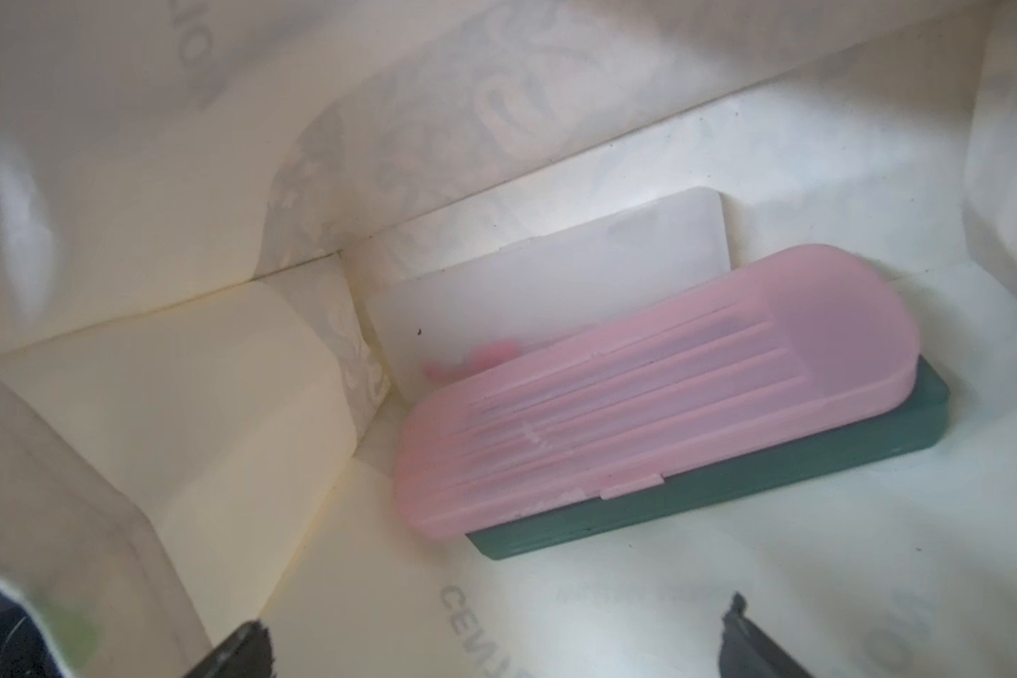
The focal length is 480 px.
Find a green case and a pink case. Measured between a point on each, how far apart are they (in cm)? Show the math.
Green case: at (905, 431), depth ≈ 17.8 cm
Pink case: at (777, 353), depth ≈ 19.5 cm
Difference in the image plane ≈ 4.7 cm
Depth difference = 19.5 − 17.8 = 1.7 cm
Total distance = √(difference in the image plane² + depth difference²) = √(4.7² + 1.7²) = 5.0 cm
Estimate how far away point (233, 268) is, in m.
0.202
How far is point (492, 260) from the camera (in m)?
0.268
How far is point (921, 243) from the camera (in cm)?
20.8
